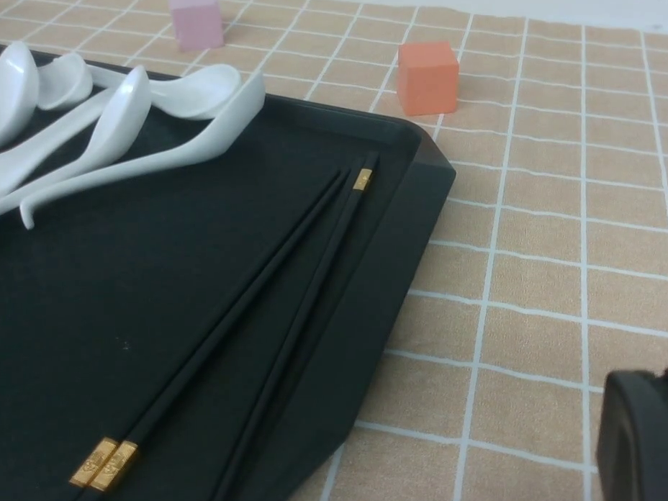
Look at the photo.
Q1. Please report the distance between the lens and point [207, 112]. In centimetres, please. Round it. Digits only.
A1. 42

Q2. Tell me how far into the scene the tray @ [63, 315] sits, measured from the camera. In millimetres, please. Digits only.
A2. 315

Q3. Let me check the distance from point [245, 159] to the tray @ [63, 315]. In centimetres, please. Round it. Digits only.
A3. 15

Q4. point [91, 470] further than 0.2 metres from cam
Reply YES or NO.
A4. YES

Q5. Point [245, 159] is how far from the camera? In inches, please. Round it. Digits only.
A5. 16

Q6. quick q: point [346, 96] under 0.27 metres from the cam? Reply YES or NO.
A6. NO

